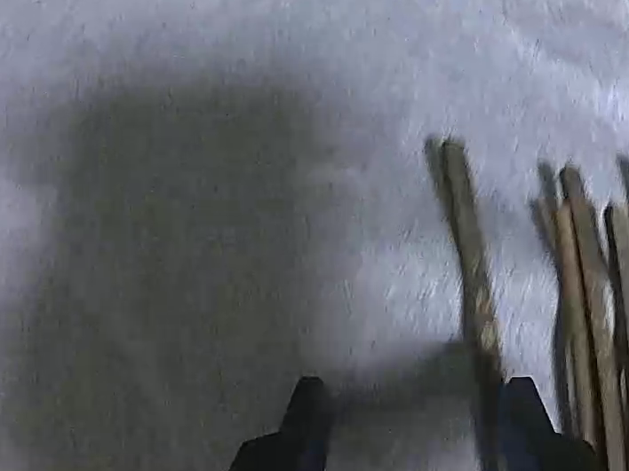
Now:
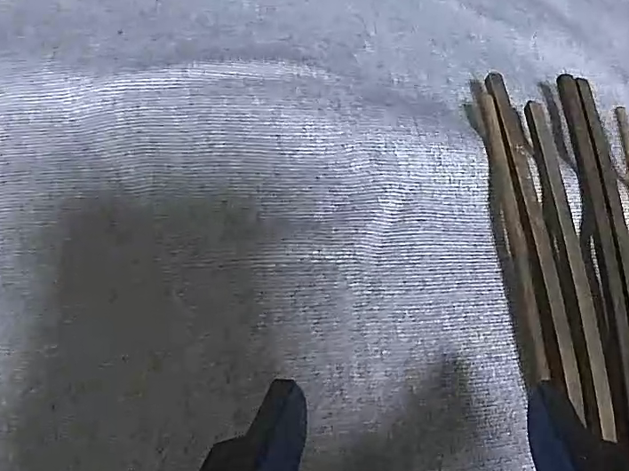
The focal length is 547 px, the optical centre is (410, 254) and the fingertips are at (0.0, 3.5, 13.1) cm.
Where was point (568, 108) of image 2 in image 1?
out of view
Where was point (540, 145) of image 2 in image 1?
[619, 268]
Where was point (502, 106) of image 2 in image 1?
[579, 219]
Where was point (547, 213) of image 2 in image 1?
[620, 365]
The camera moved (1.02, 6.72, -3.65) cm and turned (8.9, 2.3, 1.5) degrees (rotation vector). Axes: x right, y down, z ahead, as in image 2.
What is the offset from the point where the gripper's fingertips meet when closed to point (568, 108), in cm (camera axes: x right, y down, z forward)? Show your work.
In image 1: out of view, so can't triangulate
Depth: about 21.1 cm
Right of the camera: about 6.4 cm
Down from the camera: about -6.0 cm
From the fingertips = (right, down, depth) - fingertips = (6.4, -6.0, 21.1) - (0.0, 3.5, 13.1) = (6.4, -9.5, 8.0) cm
Would the fingertips close on that exact spot? no
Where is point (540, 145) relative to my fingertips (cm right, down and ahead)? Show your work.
In image 1: (619, 268)
Lens distortion: small
With the camera's turn undone = (619, 268) rotated by (-8.9, -2.3, -1.5) degrees = (599, 348)
Disparity in y = 348 - 145 = 203 px
Pixels from centre = 348 - 254 = 94 px
Depth = (focal length * move down - pixels from centre * move ahead) / disparity = (547 * 6.72 - 94 * (-3.65)) / 203 = (3675.84 - (-343.1)) / 203 = 4018.94 / 203 = 19.8 cm
Right of the camera: about 4.9 cm
Down from the camera: about -4.1 cm
From the fingertips = (right, down, depth) - fingertips = (4.9, -4.1, 19.8) - (0.0, 3.5, 13.1) = (4.9, -7.6, 6.7) cm
Would the fingertips close on that exact spot? no
